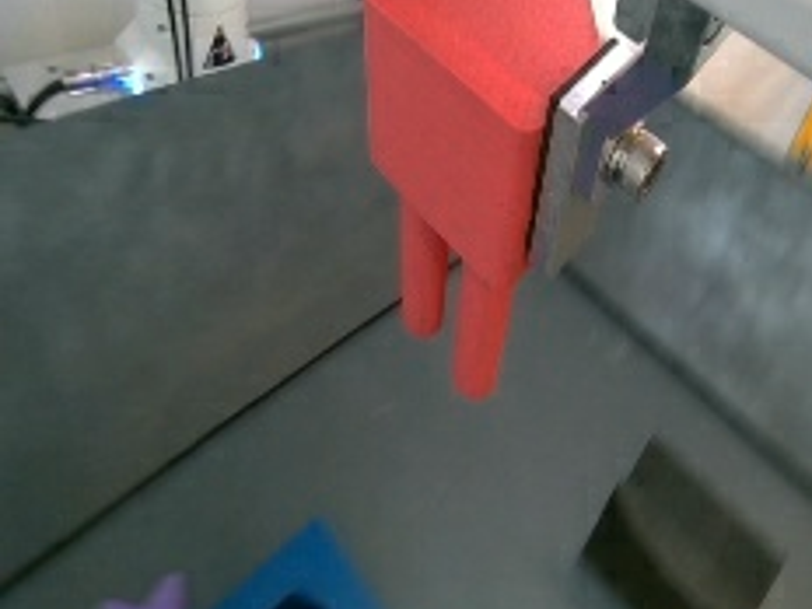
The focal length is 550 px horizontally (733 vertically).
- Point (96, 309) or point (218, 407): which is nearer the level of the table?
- point (218, 407)
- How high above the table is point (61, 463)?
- 3.5 cm
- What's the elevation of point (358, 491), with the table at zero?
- 0.0 cm
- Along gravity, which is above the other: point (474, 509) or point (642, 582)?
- point (642, 582)
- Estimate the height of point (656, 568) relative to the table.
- 5.0 cm
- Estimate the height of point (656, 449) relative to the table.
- 3.2 cm
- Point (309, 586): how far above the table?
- 4.9 cm
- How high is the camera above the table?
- 38.7 cm
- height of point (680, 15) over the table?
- 36.3 cm
